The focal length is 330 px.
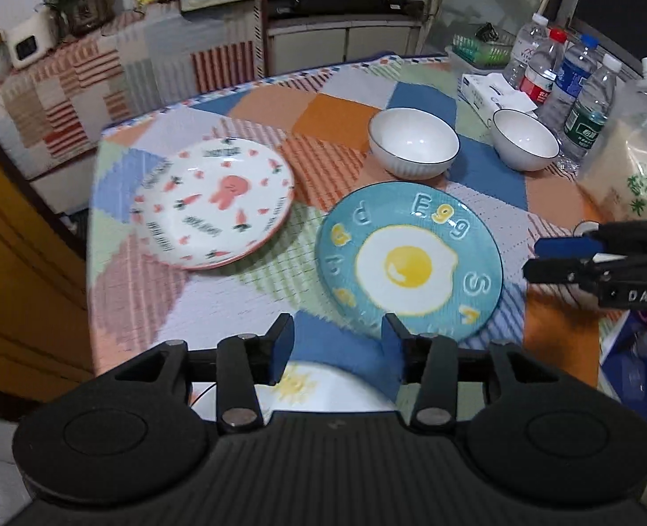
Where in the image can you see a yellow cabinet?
(15, 254)

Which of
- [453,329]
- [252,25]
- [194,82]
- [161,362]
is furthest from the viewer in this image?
[194,82]

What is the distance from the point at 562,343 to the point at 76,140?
62.36 inches

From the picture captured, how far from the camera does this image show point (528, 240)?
1.226 ft

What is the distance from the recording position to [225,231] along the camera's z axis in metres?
0.362

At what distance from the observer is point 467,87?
0.514 m

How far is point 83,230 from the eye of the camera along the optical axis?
4.181 ft

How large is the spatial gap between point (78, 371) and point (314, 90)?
2.140 ft

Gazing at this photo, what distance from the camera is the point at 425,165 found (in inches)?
13.97

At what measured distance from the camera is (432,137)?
41.3 centimetres

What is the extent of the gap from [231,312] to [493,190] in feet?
1.236

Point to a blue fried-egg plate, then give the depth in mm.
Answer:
(410, 261), 349 mm

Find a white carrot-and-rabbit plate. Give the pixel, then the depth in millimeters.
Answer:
(215, 203), 382 millimeters

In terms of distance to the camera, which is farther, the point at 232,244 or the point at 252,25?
the point at 252,25

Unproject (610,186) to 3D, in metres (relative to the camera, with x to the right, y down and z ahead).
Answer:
(0.434, -0.110, 0.350)

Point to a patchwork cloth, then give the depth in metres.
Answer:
(250, 289), 0.335 metres

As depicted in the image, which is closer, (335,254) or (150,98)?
(335,254)

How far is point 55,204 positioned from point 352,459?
173.1 centimetres

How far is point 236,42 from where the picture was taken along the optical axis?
1.019m

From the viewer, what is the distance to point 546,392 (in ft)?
0.194

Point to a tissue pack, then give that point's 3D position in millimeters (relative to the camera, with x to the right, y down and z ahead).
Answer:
(492, 94), at (294, -291, 470)

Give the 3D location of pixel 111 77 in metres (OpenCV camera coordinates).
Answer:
(-0.793, -0.668, 0.893)

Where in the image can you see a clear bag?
(640, 156)
